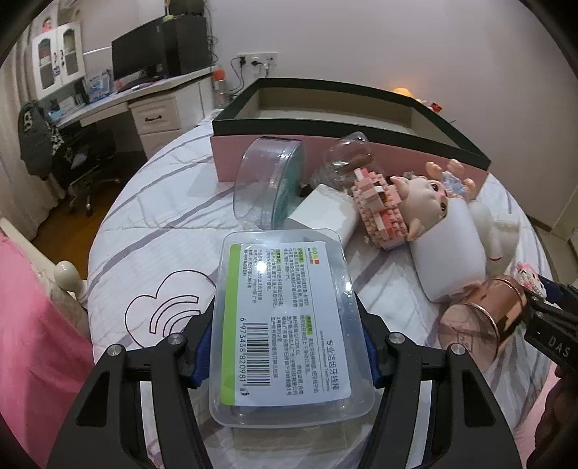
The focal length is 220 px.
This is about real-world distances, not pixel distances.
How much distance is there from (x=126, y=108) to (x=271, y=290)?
1.293m

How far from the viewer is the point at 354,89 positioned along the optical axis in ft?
1.004

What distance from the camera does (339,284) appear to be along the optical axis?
89 mm

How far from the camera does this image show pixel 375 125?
30.3 centimetres

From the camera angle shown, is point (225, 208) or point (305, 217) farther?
point (225, 208)

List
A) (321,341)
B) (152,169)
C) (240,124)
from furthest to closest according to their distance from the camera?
(152,169) > (240,124) > (321,341)

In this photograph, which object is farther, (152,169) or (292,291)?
(152,169)

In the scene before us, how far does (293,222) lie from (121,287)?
12.3 centimetres

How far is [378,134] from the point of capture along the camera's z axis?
0.502 ft

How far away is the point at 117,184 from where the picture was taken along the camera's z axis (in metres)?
1.404

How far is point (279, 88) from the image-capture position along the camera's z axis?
0.315 m

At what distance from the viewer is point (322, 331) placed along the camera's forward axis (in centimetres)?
7.6

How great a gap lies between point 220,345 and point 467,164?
248 mm

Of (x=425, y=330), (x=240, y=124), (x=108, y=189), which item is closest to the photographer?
(x=425, y=330)

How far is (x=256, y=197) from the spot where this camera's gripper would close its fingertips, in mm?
61

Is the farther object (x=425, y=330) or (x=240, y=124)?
(x=240, y=124)

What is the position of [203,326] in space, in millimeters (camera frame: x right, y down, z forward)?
(-33, 36, 82)

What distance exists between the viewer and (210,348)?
72 mm

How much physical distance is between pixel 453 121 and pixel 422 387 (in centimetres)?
166.3

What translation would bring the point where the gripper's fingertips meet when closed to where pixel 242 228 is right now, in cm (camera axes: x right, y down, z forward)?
(-2.9, -4.1, 2.4)

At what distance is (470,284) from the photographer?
0.090 metres

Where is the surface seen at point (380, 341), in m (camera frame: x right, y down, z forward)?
(0.037, 0.040, 0.073)

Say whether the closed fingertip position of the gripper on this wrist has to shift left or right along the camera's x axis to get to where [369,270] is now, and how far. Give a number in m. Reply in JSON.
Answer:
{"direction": "right", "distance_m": 0.054}

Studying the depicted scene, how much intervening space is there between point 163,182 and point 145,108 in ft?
3.376

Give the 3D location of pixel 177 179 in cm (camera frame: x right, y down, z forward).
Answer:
(-10.4, -5.7, 19.6)

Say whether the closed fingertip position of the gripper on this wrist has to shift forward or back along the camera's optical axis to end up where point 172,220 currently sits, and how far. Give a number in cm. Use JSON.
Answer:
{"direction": "forward", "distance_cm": 2.8}

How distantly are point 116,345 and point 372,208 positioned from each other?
0.143 metres
